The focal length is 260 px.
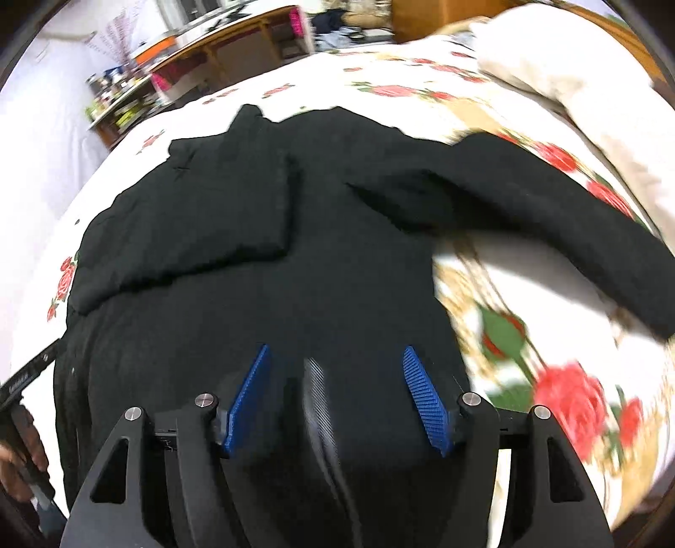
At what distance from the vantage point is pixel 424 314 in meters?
0.16

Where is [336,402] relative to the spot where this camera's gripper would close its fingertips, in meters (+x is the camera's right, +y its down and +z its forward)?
(-0.001, 0.029, 0.003)

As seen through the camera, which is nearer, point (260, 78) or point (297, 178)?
point (297, 178)

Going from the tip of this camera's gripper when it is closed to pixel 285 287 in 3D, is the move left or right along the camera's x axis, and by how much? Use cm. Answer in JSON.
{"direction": "left", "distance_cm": 3.7}

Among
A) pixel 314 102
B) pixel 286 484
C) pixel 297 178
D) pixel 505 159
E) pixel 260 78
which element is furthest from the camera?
pixel 260 78

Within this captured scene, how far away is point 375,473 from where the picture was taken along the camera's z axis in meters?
0.11

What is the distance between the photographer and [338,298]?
171 millimetres

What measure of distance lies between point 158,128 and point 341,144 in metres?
1.01

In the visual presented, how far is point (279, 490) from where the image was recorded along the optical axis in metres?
0.11

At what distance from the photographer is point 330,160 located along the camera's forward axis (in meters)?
0.25

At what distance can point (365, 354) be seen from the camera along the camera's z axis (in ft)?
0.48

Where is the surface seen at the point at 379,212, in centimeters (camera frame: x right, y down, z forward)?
(3.5, -5.8, 20.4)

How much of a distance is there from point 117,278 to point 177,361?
0.16m

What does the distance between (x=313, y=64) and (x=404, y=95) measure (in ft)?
1.92

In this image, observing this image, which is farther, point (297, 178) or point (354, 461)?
point (297, 178)

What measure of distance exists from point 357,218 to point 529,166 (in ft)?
0.61

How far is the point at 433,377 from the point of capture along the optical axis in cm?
8.7

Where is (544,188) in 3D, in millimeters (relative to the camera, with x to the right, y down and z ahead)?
(187, -85, 166)

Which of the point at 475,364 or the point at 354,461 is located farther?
the point at 475,364

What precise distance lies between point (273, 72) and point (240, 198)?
93.6 centimetres

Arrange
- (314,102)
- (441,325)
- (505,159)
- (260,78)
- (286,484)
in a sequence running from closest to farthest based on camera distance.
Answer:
(286,484), (441,325), (505,159), (314,102), (260,78)

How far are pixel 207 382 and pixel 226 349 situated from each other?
2.8 cm

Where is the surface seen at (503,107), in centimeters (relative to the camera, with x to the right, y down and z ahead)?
(34.9, -36.6, 36.0)

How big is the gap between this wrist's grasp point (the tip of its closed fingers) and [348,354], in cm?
2.1

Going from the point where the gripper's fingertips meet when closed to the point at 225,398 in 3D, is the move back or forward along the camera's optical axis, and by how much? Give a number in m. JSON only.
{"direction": "back", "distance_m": 0.054}

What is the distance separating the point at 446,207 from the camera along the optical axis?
0.578 feet

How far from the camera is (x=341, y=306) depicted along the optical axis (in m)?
0.17
